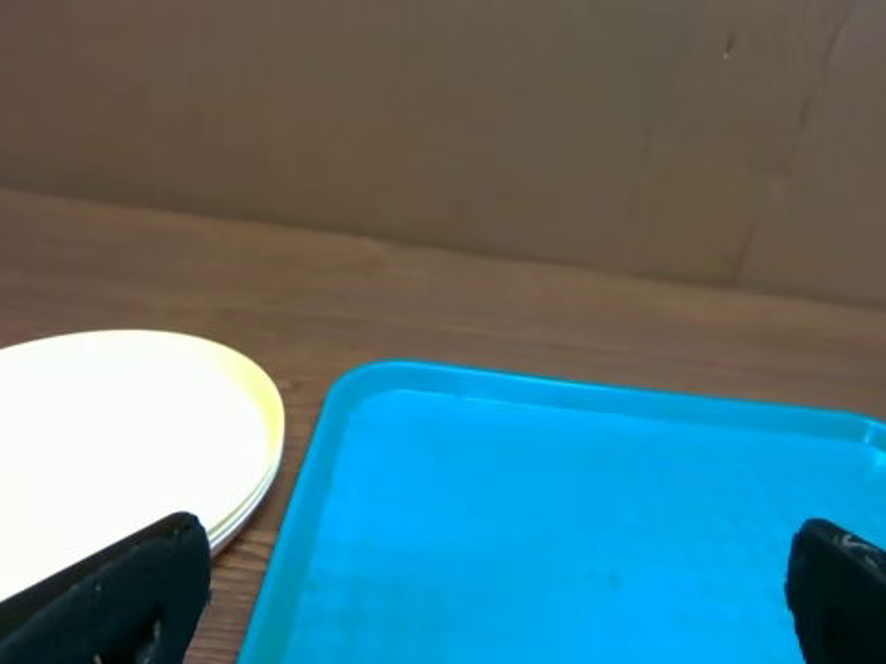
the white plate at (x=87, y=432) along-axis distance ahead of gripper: 18.5 centimetres.
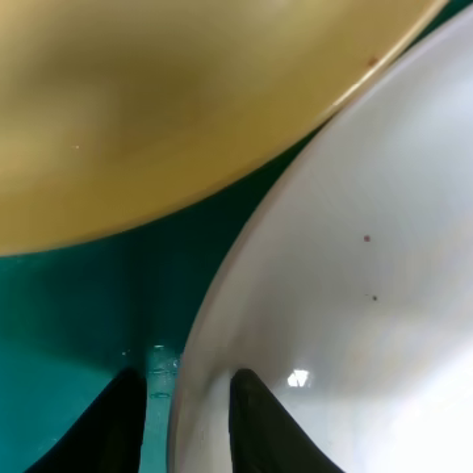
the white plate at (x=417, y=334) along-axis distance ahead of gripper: 0.8 centimetres.
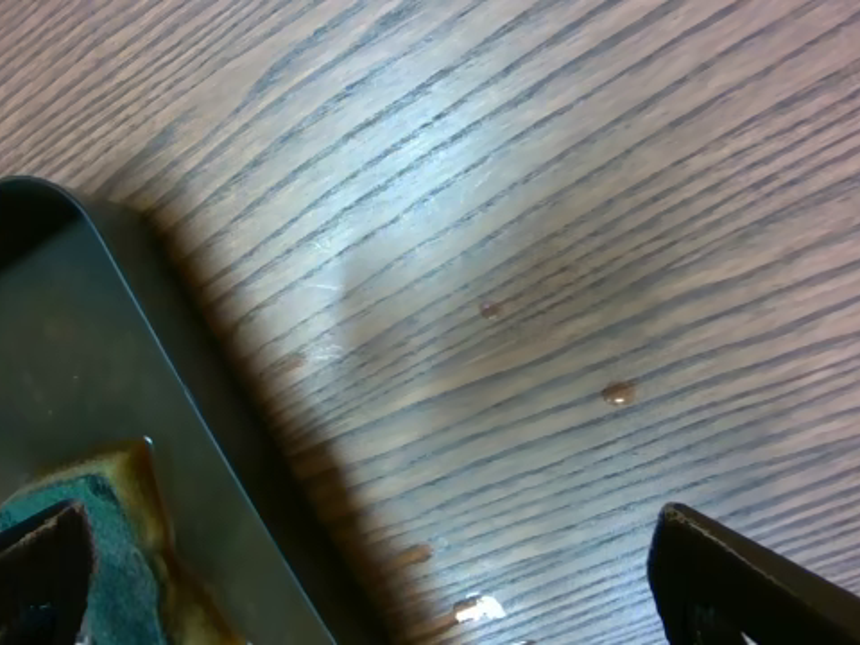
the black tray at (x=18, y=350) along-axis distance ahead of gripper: 12.1 centimetres.
